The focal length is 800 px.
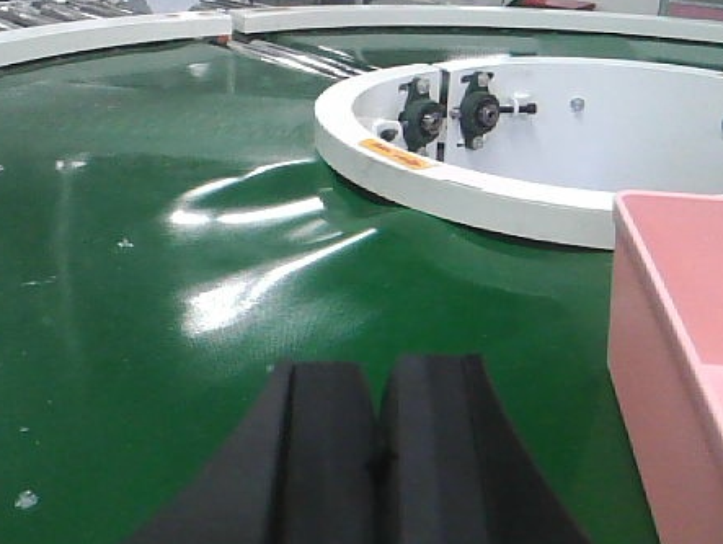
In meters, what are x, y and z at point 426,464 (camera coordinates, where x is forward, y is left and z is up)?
(0.094, -0.008, -0.022)

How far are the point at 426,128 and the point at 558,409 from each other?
2.038 feet

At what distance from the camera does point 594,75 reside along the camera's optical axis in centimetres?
109.1

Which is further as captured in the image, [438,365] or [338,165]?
[338,165]

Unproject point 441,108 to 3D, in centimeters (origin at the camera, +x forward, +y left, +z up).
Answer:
(100.3, -10.2, 20.6)

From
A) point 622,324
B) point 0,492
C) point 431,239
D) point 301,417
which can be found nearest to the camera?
point 301,417

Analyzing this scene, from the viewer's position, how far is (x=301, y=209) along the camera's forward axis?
26.10 inches

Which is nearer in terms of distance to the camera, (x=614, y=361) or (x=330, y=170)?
(x=614, y=361)

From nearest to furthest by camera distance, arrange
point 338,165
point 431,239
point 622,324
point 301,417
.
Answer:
point 301,417 < point 622,324 < point 431,239 < point 338,165

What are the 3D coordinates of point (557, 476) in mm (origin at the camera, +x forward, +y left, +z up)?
(379, -90, -93)

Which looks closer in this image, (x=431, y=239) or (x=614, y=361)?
(x=614, y=361)

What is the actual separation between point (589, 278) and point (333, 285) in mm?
178

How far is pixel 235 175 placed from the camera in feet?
2.40

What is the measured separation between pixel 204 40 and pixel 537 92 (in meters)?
0.57

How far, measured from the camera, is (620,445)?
0.40 meters

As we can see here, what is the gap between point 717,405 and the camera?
0.27 meters

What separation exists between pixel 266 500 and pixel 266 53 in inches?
48.05

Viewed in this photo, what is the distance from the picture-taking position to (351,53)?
4.207 ft

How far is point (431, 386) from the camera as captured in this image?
10.8 centimetres

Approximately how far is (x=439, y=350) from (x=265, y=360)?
99 mm

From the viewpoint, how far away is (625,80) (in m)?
1.08

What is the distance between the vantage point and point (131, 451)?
38.6cm

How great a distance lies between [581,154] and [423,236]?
1.939 feet
